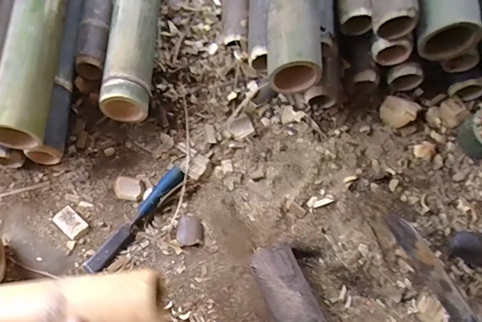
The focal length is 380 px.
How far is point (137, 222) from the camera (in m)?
0.618
